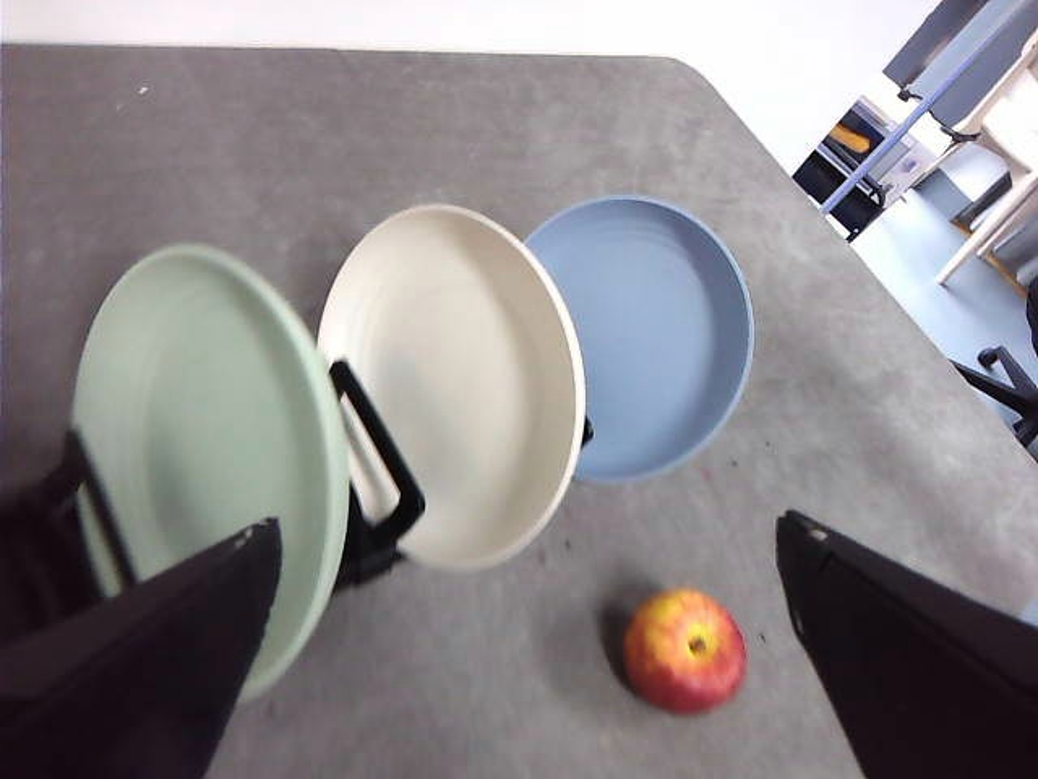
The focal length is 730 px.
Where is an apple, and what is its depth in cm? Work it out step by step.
Position in the image: (683, 641)
Edge pixels: (623, 651), (745, 651)
Span in pixels = 745 − 623 = 122 px
Physical span ≈ 7.5 cm
Distance = focal length × physical span ÷ span in pixels = 730 × 7.5 ÷ 122 = 44.9 cm
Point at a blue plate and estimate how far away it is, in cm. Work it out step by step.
Position in the image: (651, 284)
Edge pixels: (623, 197), (678, 461)
Span in pixels = √((678 − 623)² + (461 − 197)²) = 270 px
Physical span ≈ 18.7 cm
Distance = focal length × physical span ÷ span in pixels = 730 × 18.7 ÷ 270 = 50.6 cm
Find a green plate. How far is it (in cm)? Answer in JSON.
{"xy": [206, 417], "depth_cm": 36.3}
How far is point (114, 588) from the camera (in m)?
0.378
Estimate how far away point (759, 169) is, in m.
0.971
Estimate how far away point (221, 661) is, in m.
0.109
